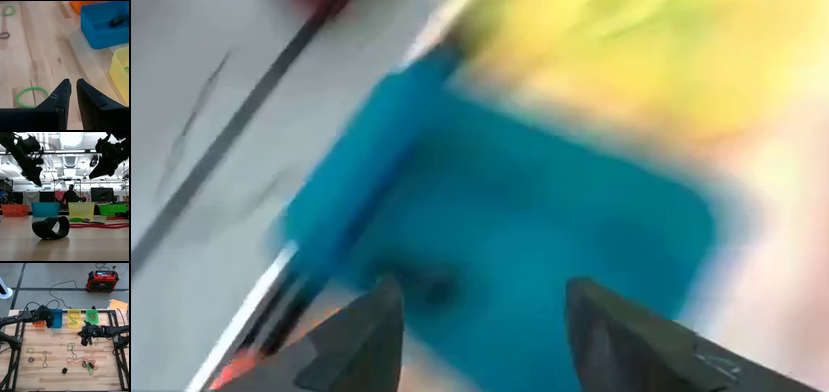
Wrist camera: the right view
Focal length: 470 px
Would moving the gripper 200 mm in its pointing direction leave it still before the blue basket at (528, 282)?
Nope.
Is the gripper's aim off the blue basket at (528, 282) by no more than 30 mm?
Nope.
